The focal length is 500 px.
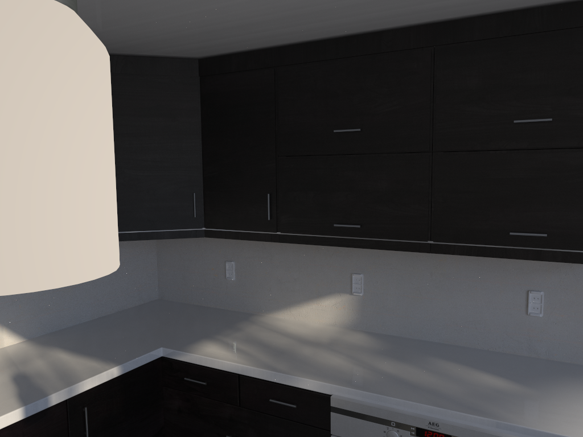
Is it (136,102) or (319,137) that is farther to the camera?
(136,102)

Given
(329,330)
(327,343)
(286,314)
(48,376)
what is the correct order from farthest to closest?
(286,314) → (329,330) → (327,343) → (48,376)

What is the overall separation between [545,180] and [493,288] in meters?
0.63

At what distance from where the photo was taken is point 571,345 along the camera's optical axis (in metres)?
2.13

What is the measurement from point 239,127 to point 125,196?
0.66 m

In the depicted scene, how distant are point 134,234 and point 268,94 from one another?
96 cm

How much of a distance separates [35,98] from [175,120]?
2.42 m

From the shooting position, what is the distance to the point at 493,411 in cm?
173

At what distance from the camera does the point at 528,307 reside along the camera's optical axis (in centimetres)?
220

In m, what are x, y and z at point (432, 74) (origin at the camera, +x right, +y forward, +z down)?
(0.56, 1.98, -0.60)

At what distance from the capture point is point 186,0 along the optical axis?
66.6 inches

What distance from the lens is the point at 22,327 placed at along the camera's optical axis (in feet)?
8.18

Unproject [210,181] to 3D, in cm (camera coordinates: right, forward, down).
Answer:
(-41, 257, -23)

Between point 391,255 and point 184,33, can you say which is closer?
point 184,33

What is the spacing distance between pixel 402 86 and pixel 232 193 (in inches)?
38.0

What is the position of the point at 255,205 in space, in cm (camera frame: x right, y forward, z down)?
(-17, 245, -10)

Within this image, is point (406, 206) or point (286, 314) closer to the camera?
point (406, 206)

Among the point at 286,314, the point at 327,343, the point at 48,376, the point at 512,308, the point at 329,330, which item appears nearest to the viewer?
the point at 48,376

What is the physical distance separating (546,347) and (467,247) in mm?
636

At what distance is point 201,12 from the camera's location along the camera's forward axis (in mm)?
1820

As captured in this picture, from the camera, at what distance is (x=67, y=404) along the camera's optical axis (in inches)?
77.4

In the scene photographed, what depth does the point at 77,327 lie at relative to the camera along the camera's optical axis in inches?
107

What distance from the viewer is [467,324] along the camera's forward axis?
2.34 m
